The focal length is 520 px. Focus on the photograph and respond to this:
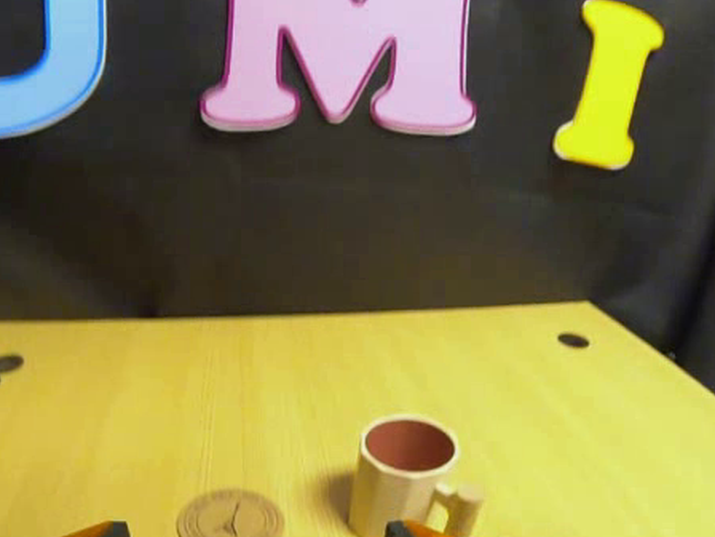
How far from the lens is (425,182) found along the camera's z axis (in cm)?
69.9

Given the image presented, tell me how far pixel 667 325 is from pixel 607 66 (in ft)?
1.871

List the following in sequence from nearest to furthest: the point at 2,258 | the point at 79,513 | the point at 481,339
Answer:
the point at 79,513
the point at 2,258
the point at 481,339

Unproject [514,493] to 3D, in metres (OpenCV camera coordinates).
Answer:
(0.160, 0.237, 0.433)

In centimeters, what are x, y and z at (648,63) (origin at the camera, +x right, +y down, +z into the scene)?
(48.2, -37.6, 66.6)

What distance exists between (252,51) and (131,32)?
149 millimetres

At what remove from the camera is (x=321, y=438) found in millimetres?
498

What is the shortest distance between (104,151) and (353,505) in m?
0.534

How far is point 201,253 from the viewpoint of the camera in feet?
2.225

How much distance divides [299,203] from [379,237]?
0.424 feet

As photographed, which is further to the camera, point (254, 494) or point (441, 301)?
point (441, 301)

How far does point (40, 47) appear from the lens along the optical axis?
0.469 metres

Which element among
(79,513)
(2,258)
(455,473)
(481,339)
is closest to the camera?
(79,513)

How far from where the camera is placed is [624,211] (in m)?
0.778

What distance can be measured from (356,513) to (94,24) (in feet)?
2.113

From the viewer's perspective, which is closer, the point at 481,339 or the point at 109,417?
the point at 109,417

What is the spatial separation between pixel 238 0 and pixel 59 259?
1.503ft

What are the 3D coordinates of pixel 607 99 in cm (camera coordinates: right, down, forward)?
(39.2, -29.4, 68.2)

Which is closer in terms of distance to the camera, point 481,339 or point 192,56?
point 192,56

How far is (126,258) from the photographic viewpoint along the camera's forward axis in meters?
0.651

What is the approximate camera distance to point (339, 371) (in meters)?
0.633

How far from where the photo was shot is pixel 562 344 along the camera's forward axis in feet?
2.491

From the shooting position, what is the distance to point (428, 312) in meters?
0.826
